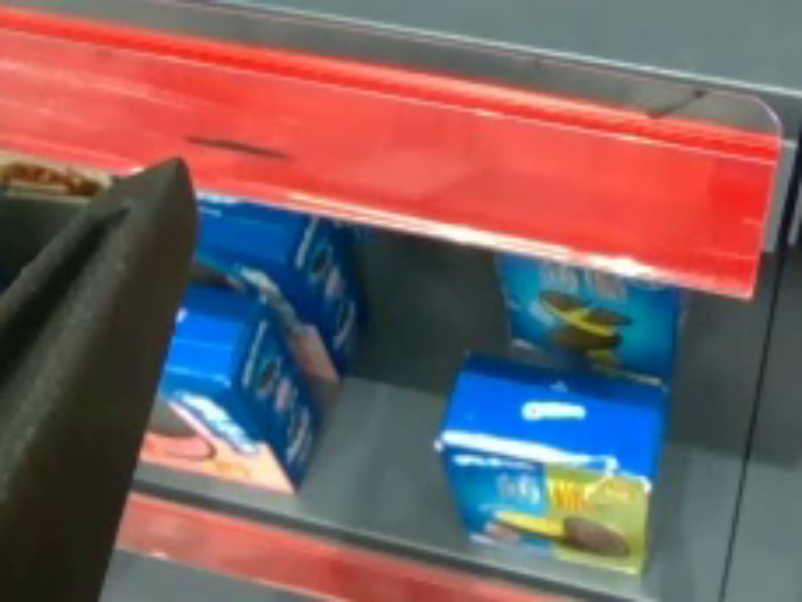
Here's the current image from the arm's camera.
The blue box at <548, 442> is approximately 3.9 inches in width.
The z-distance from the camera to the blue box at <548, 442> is 20.1 inches.
